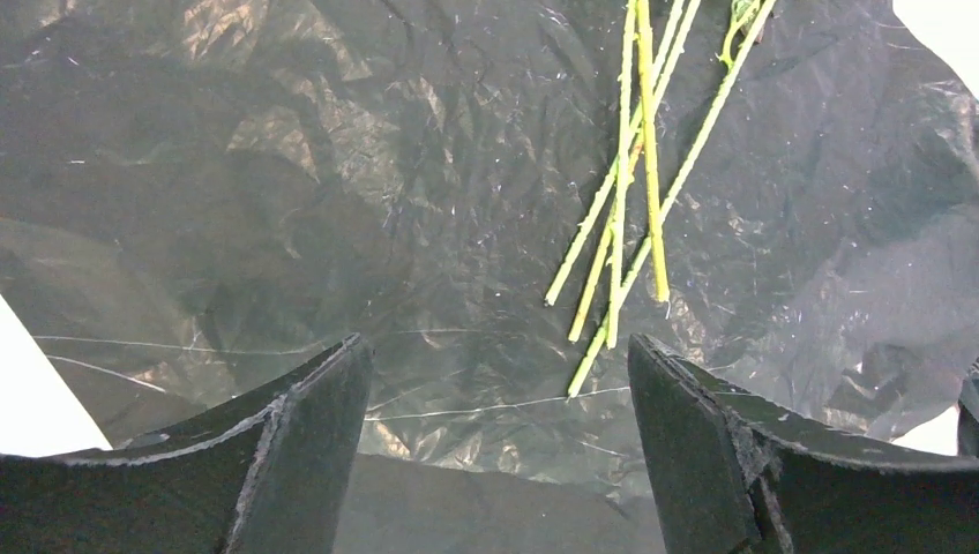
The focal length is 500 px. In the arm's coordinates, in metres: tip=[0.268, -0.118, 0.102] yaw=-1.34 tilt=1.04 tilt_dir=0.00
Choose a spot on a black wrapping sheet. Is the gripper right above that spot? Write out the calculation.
Black wrapping sheet: at (300, 172)
Where the gripper would land: (427, 341)
Error right in the picture: about -0.059 m
Error up in the picture: about 0.072 m
Picture right, in the arm's axes = (cos(yaw), sin(yaw)) = (cos(-1.34), sin(-1.34)) = (0.229, -0.973)
Picture up, in the arm's axes = (-sin(yaw), cos(yaw)) = (0.973, 0.229)
Move = error right * picture right + error up * picture up = -0.059 * (0.229, -0.973) + 0.072 * (0.973, 0.229) = (0.057, 0.074) m
Goal = tip + move = (0.268, -0.118) + (0.057, 0.074) = (0.325, -0.044) m
Distance to move = sqrt(0.057^2 + 0.074^2) = 0.093 m
Lined up (within 0.02 m)? 0.093 >= 0.02, so no
